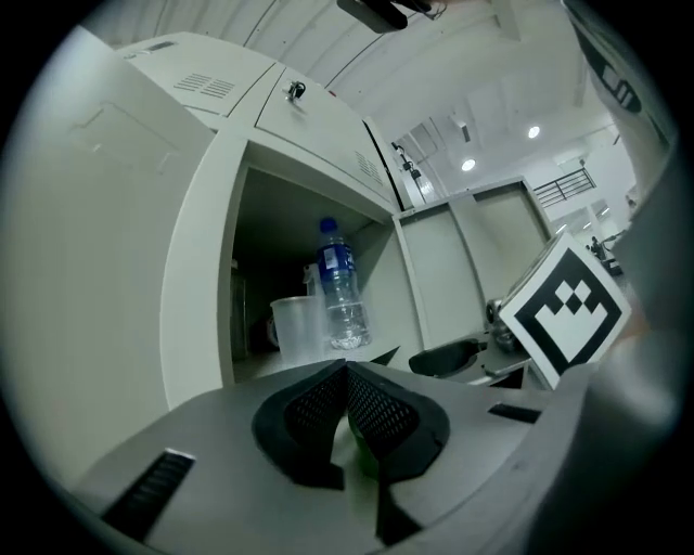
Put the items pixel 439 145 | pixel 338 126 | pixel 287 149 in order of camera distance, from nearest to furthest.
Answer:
1. pixel 287 149
2. pixel 338 126
3. pixel 439 145

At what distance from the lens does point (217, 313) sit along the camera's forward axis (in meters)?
0.073

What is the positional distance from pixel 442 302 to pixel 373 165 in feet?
0.995

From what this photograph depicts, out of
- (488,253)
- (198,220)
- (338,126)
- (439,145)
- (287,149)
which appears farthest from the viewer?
(439,145)

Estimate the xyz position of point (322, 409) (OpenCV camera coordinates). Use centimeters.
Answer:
(-1.3, 6.9, 7.2)

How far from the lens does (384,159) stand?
1.182 feet

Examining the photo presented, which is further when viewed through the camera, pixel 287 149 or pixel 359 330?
pixel 359 330

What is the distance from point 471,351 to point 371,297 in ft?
0.688

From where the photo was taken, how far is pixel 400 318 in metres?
0.279

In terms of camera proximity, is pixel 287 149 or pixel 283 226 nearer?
pixel 287 149

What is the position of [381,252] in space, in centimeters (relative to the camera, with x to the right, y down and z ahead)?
(6.7, -5.2, 32.1)

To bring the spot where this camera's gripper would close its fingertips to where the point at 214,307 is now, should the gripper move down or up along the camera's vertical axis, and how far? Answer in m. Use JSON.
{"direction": "up", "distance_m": 0.038}

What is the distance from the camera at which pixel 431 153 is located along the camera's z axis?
3.628m

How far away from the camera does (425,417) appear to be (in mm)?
41

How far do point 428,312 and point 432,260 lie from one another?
8.5 centimetres

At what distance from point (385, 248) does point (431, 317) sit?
152 millimetres

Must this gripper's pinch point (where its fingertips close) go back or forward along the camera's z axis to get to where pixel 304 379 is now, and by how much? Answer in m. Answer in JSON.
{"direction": "back", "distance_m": 0.036}

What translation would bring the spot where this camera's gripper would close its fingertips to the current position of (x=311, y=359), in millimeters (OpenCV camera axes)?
(-49, 40, 64)

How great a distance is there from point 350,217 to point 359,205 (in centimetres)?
7.8

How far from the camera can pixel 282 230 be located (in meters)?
0.308

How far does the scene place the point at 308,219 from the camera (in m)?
0.292

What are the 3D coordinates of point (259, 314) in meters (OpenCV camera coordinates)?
(-0.245, 0.103, 0.419)

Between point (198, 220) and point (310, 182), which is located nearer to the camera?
point (198, 220)

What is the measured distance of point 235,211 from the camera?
11.1cm

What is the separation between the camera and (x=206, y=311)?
6.8cm

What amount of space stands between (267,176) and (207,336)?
0.207 metres

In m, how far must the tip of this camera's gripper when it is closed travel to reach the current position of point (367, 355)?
0.116
